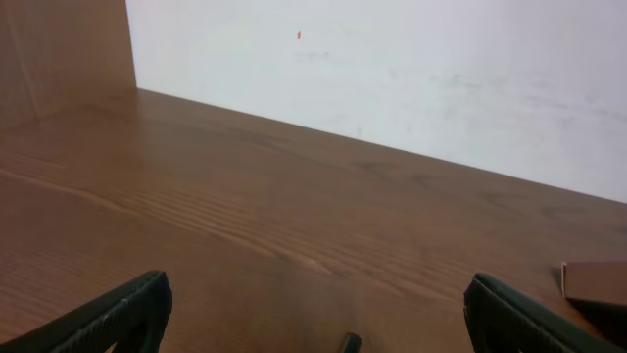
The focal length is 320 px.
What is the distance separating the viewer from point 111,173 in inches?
16.66

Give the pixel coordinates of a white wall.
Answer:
(392,69)

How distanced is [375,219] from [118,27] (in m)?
0.631

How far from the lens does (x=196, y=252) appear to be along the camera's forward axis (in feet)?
1.069

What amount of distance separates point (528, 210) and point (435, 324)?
305mm

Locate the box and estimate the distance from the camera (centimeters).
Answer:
(595,282), 31.5 centimeters

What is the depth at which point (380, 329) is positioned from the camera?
0.279 metres

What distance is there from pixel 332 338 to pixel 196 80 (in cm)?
58.9

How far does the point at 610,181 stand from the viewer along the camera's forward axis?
53.8 centimetres

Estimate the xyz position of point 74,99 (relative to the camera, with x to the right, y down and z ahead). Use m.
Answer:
(-0.446, -0.144, 0.582)

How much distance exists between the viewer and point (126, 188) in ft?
1.309

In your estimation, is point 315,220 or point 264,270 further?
point 315,220

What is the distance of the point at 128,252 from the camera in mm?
314

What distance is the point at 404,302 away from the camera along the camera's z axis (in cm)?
30.8

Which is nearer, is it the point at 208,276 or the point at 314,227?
the point at 208,276

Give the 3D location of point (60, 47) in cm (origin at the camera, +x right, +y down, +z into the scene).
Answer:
(-43.5, -22.1, 53.5)

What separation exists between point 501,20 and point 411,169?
26.2 cm

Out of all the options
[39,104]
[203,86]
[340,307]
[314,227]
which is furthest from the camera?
[203,86]

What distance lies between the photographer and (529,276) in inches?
14.31
